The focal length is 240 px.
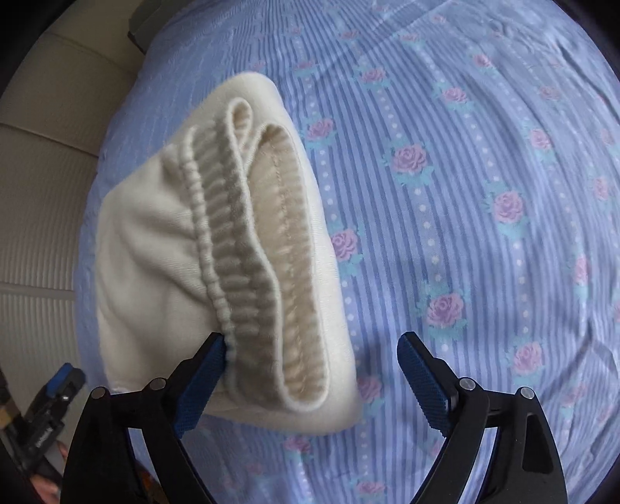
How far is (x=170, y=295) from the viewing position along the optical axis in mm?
120

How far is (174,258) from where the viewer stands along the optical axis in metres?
0.12

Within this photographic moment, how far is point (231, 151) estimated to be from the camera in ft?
0.34

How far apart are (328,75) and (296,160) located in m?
0.11

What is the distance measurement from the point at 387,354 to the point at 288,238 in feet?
0.27

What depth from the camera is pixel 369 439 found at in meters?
0.12

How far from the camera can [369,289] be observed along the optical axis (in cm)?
12.9

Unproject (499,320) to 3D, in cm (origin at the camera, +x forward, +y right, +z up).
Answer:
(9.8, 10.1, -2.9)

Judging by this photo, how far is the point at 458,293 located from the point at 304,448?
145 mm

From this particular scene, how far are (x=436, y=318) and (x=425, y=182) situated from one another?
76 millimetres

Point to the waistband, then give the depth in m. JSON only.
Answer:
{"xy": [252, 255], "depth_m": 0.100}

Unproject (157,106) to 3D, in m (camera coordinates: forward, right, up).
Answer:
(0.299, -0.292, 0.300)

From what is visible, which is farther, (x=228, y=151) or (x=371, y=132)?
(x=371, y=132)

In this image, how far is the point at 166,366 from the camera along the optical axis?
0.392 ft

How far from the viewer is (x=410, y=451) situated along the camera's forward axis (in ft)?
0.35

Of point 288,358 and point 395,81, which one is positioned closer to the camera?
point 288,358

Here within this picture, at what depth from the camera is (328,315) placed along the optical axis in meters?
0.11

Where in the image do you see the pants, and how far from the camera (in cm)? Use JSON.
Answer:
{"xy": [154, 271], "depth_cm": 12.4}
